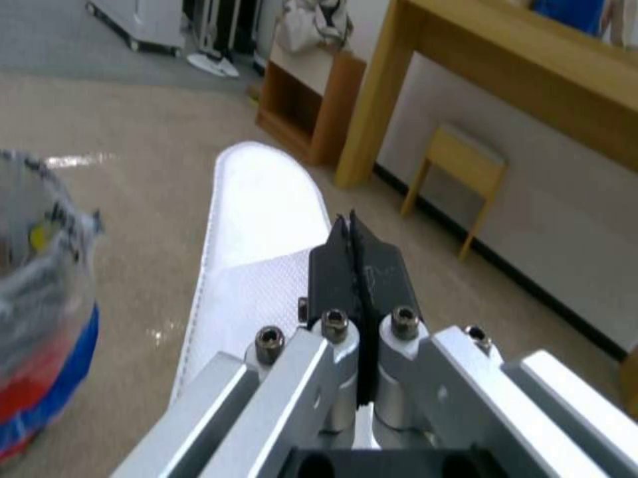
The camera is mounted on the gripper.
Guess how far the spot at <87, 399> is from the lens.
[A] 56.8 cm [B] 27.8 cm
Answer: [A]
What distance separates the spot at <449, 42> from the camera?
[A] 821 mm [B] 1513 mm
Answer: [B]
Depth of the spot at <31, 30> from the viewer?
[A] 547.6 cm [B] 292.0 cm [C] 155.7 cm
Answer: [C]
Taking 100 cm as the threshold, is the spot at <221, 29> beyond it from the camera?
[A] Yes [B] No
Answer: [A]
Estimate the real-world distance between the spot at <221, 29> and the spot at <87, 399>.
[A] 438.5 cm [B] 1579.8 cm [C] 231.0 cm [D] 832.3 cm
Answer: [C]
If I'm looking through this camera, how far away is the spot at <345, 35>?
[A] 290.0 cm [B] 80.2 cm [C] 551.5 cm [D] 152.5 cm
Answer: [D]
